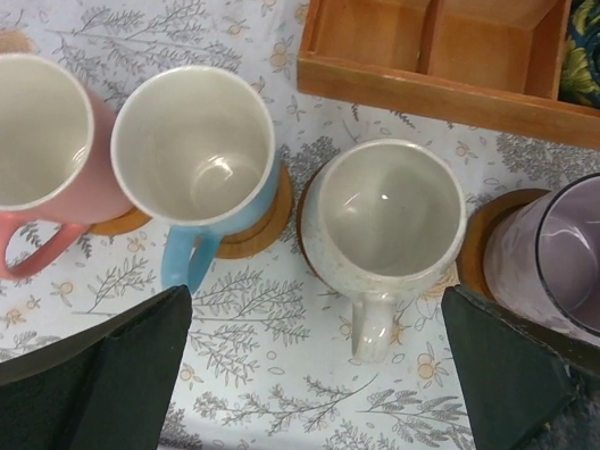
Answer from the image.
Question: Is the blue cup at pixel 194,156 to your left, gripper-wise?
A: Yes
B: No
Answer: A

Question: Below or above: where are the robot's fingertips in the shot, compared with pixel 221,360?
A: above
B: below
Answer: A

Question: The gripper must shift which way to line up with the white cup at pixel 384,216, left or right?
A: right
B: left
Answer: A

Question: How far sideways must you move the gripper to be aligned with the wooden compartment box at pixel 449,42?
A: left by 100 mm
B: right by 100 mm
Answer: B

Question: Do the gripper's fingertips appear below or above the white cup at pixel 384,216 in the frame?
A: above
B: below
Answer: B

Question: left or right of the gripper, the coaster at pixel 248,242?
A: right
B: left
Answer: B

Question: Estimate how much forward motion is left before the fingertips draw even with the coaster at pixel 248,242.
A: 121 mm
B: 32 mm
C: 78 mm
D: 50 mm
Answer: A

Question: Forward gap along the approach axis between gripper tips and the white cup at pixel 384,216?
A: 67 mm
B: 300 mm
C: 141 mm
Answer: C

